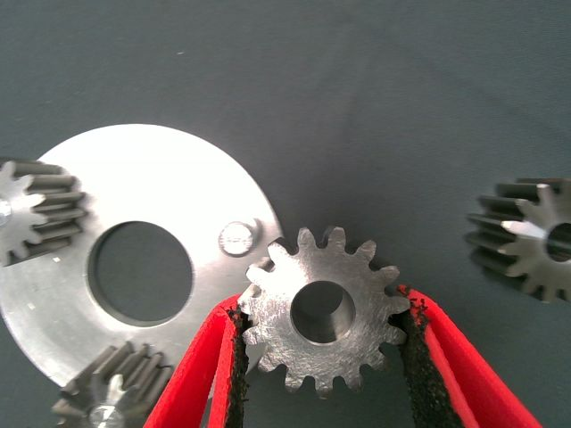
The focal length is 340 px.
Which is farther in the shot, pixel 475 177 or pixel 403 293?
pixel 475 177

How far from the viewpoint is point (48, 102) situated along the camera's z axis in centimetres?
16.2

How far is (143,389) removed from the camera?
151 millimetres

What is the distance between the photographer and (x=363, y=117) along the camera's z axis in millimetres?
161

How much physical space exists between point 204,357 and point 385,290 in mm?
45

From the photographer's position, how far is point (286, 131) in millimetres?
162

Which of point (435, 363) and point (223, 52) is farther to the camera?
point (223, 52)

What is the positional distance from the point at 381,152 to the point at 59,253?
16.1cm

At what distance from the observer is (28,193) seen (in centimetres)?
13.3

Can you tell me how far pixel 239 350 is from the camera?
7.8cm

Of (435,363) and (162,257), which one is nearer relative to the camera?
(435,363)

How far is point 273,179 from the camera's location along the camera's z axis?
0.539 ft

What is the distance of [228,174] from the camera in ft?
0.520

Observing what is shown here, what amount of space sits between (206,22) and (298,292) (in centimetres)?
13.8

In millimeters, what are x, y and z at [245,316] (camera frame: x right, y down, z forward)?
(-11, 27, 85)

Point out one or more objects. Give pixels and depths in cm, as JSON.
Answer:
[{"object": "bare pin", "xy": [237, 237], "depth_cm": 15.7}, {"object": "larger gear", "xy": [532, 239], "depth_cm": 13.9}, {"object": "round silver plate", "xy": [178, 168], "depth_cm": 15.7}, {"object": "smaller gear", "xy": [358, 352], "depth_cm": 8.1}]

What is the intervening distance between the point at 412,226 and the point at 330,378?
0.104 metres

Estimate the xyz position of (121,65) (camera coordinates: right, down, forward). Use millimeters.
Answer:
(-80, -68, 160)
